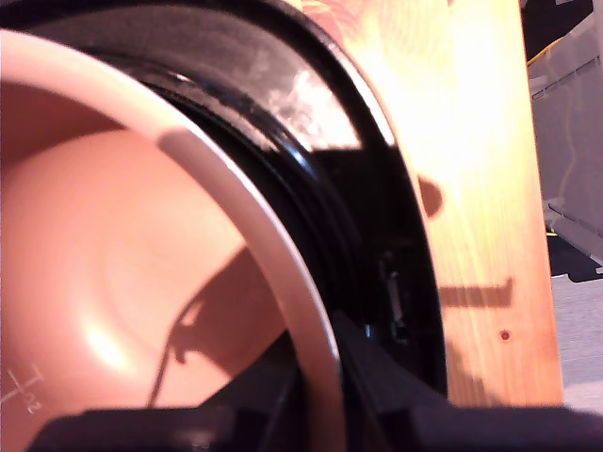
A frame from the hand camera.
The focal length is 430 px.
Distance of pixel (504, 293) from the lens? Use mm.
299 millimetres

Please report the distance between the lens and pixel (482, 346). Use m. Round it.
0.31 metres

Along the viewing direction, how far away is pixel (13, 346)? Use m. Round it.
0.14 metres

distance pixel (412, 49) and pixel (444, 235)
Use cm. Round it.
13 centimetres

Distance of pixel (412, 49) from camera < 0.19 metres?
No

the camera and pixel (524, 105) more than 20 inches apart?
No

